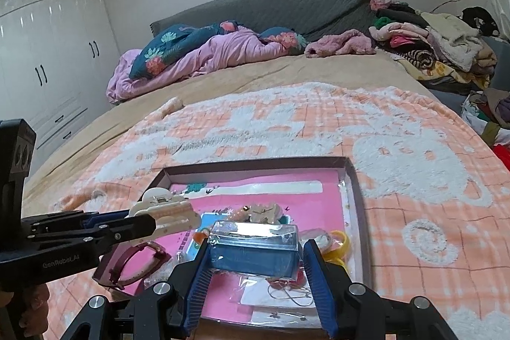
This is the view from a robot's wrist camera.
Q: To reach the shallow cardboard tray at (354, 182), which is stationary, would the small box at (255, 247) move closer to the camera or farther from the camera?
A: farther
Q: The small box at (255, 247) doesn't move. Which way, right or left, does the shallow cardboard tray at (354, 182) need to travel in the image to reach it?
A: left
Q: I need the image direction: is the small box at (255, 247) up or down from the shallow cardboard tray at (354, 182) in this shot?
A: down
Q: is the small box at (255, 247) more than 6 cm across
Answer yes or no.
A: no
